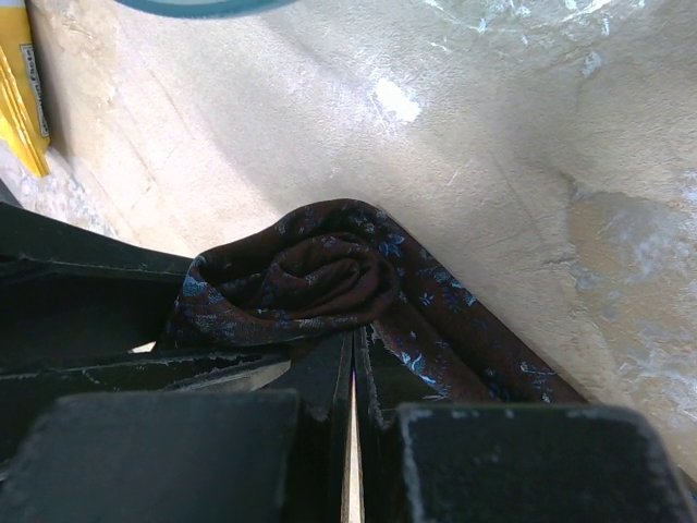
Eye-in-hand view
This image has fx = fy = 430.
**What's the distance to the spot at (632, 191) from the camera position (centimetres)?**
10.9

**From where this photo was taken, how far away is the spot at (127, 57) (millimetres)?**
204

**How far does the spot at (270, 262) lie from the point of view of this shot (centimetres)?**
12.2

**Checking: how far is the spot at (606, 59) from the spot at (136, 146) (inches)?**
8.4

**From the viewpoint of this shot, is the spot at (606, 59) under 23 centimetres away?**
Yes

